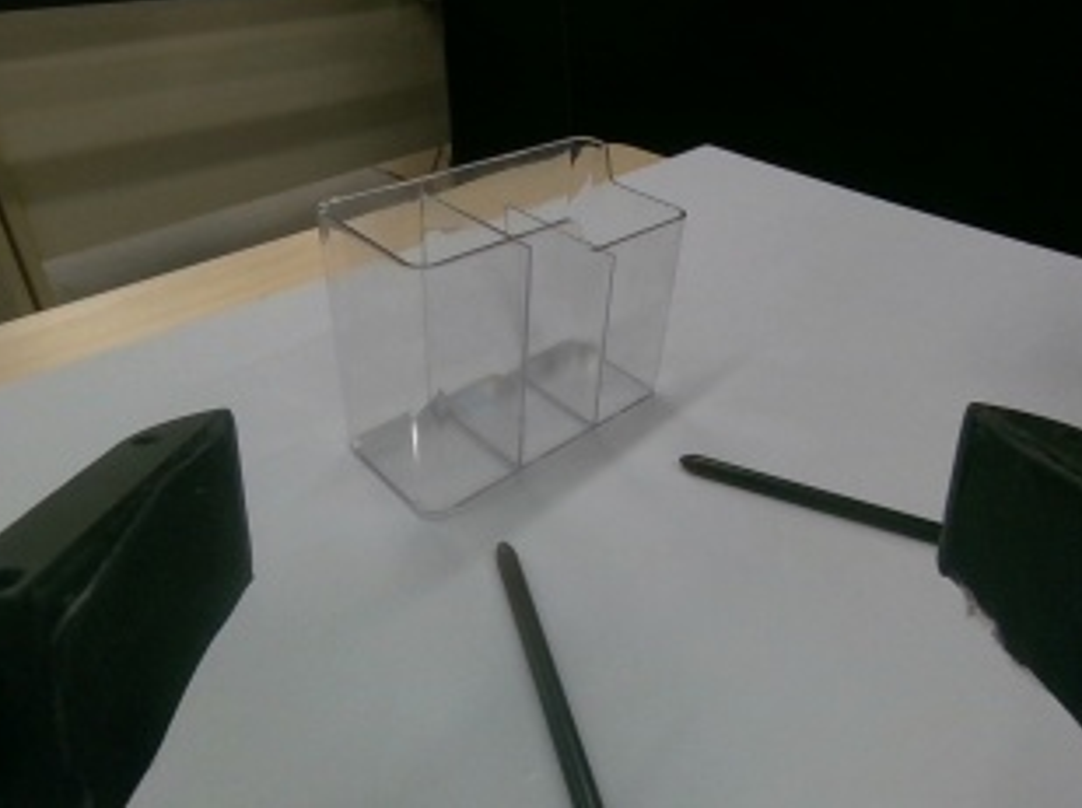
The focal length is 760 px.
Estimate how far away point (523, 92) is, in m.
1.423
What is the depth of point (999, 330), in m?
0.395
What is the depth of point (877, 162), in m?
1.013
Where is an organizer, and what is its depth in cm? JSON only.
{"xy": [505, 320], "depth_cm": 24.7}
